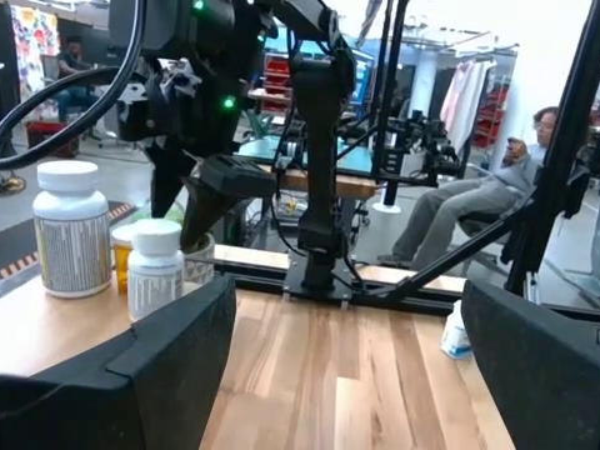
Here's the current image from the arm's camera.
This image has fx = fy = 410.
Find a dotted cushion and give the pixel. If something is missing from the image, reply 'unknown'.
unknown
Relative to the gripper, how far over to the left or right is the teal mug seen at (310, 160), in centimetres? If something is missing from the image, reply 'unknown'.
unknown
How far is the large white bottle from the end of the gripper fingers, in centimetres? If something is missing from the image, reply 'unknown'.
37.3cm
